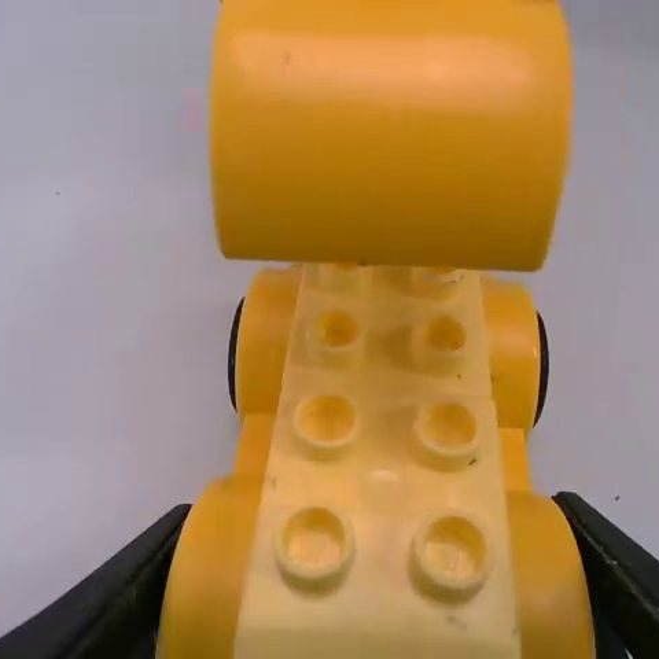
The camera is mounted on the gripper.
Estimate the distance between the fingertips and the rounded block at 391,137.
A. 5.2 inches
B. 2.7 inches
B. 2.7 inches
